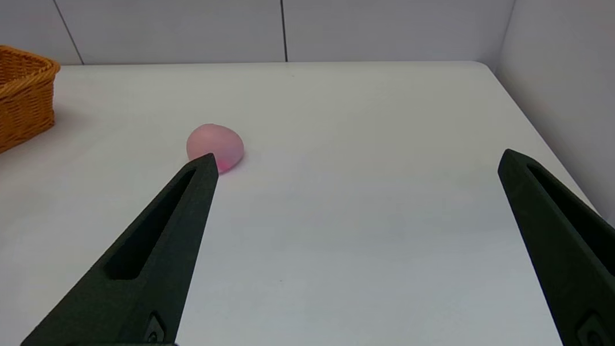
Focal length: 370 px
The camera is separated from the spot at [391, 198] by 39.0 centimetres.
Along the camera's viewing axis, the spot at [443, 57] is 66.4 centimetres out.
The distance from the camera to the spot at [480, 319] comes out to 27.6 centimetres.
